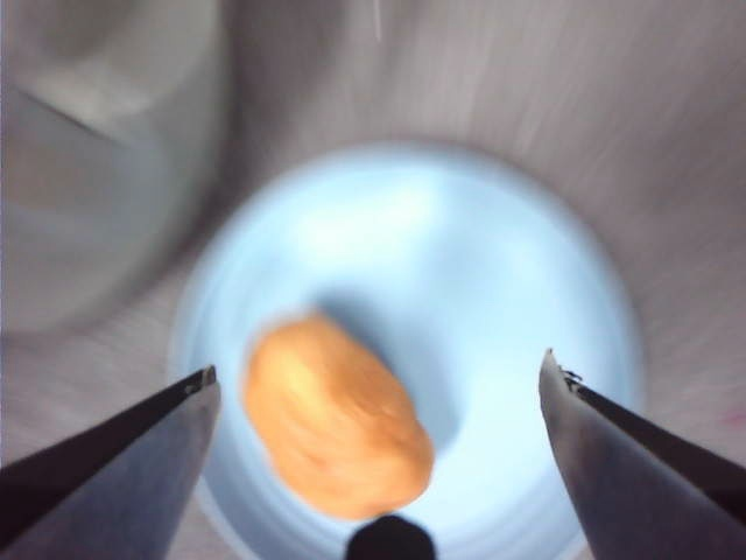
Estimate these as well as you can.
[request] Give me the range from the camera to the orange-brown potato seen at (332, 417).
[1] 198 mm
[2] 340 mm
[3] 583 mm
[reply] [1] 198 mm
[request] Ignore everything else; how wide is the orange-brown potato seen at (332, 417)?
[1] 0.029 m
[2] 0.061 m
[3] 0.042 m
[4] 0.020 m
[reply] [2] 0.061 m
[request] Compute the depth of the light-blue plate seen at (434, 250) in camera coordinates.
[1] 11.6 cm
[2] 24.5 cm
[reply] [2] 24.5 cm
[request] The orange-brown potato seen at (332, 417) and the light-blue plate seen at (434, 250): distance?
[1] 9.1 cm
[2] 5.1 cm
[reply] [1] 9.1 cm
